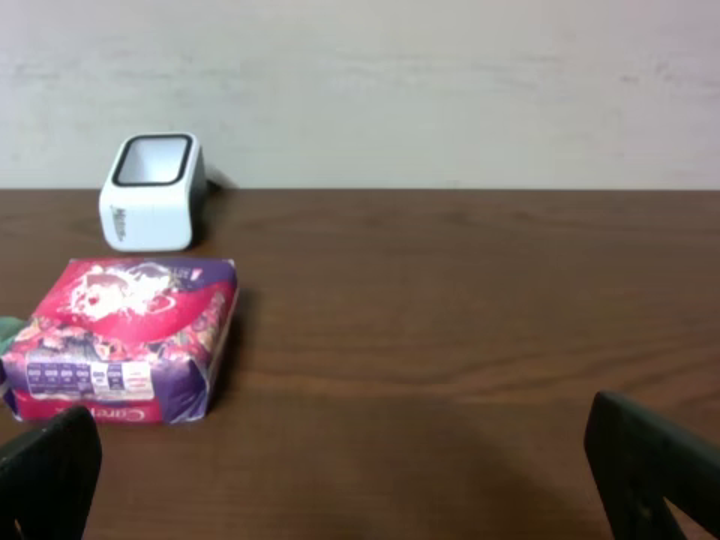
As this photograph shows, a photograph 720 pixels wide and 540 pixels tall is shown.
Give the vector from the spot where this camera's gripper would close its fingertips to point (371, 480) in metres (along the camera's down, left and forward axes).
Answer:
(0.080, -0.012, 0.170)

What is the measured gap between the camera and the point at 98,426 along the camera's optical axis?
0.963ft

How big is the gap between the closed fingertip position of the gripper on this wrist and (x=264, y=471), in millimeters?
196

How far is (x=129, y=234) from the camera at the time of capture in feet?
1.503

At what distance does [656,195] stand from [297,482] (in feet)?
1.732

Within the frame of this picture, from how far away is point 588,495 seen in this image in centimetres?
25.9

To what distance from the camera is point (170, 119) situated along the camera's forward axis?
22.11 inches

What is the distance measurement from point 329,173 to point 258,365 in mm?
314

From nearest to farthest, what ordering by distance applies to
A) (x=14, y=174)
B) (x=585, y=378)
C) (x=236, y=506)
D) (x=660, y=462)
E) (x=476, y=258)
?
(x=660, y=462) < (x=236, y=506) < (x=585, y=378) < (x=476, y=258) < (x=14, y=174)

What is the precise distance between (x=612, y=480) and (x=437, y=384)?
237mm

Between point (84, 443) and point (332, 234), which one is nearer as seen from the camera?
point (84, 443)

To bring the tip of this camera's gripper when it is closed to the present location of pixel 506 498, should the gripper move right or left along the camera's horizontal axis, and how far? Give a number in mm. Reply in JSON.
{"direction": "right", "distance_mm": 82}

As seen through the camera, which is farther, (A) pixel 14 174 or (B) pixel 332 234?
(A) pixel 14 174

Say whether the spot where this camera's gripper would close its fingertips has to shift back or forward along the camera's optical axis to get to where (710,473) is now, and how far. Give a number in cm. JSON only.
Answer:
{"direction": "back", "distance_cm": 2.6}

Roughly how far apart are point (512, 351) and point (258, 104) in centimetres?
38.8

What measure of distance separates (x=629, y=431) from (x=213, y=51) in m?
0.551

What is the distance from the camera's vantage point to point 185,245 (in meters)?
0.468

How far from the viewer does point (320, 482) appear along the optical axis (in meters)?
0.264

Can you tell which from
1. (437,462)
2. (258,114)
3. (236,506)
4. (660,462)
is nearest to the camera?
(660,462)

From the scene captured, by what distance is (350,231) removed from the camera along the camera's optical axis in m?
0.506

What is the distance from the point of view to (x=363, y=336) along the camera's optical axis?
366mm

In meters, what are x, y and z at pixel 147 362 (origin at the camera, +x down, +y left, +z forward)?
(0.053, 0.121, 0.270)

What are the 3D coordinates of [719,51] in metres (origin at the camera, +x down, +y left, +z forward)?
(-0.223, -0.366, 0.514)

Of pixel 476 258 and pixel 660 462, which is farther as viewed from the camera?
pixel 476 258

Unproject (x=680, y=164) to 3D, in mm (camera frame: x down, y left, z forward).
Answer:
(-122, -367, 576)

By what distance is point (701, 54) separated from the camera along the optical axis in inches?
20.32

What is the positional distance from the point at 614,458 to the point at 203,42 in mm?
556
